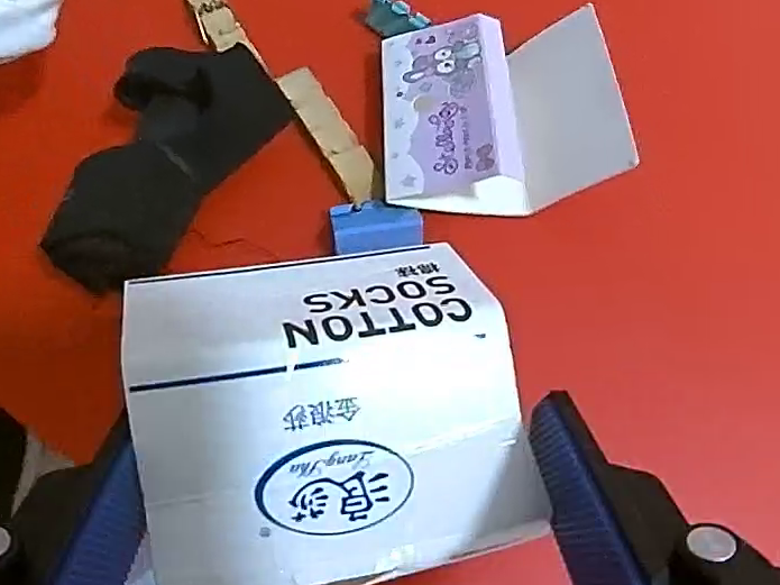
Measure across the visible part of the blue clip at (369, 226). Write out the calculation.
Real size ~ 2.6 cm
Edge pixels: (330, 232), (422, 220)
Apparent size = sqrt((422 - 330)**2 + (232 - 220)**2) = 93 px
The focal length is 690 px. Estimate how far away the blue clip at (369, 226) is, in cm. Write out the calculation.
Distance from the camera = focal length * real size / apparent size = 690 * 2.6 / 93 = 19.3 cm
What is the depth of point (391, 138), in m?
0.21
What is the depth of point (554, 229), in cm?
20.3
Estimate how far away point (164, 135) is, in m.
0.19
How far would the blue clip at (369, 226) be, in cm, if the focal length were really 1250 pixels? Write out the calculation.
Distance from the camera = focal length * real size / apparent size = 1250 * 2.6 / 93 = 34.9 cm
